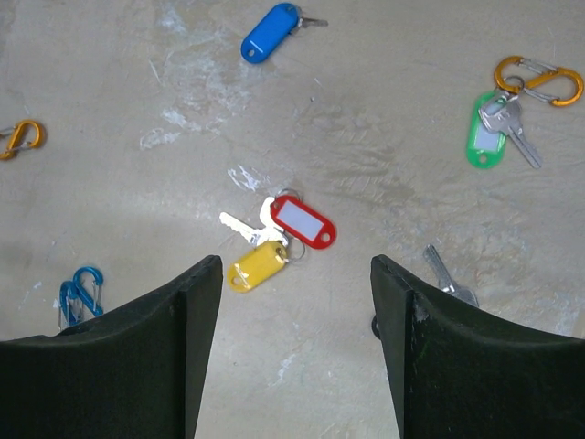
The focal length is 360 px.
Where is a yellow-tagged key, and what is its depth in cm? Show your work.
Pixel: (265, 261)
Edge pixels: (248, 253), (266, 279)
Apparent size = sqrt((266 - 248)^2 + (279 - 253)^2) = 32 px
Actual size ≈ 2.1 cm
Distance = focal length * actual size / apparent size = 360 * 2.1 / 32 = 23.6 cm
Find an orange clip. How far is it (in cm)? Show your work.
Pixel: (19, 132)
Edge pixels: (14, 126), (24, 149)
Apparent size = sqrt((24 - 14)^2 + (149 - 126)^2) = 25 px
Actual size ≈ 1.9 cm
Distance = focal length * actual size / apparent size = 360 * 1.9 / 25 = 27.4 cm
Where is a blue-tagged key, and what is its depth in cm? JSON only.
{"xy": [283, 20], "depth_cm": 24.5}
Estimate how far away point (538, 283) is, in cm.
22.3
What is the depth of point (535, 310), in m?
0.22
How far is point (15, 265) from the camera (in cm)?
28.7
